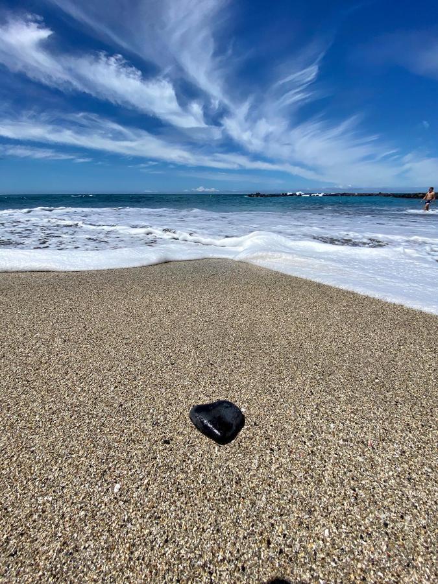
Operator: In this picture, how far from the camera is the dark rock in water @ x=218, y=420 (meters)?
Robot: 0.375 m.
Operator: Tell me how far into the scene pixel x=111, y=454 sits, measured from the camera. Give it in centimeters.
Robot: 34.4 cm.
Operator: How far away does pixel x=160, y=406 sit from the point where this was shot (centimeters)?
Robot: 40.7 cm.
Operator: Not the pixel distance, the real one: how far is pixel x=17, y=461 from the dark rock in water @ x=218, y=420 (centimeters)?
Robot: 20.2 cm.
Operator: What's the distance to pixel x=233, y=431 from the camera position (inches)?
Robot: 14.6 in.
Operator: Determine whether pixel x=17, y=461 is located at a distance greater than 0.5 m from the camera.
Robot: No.
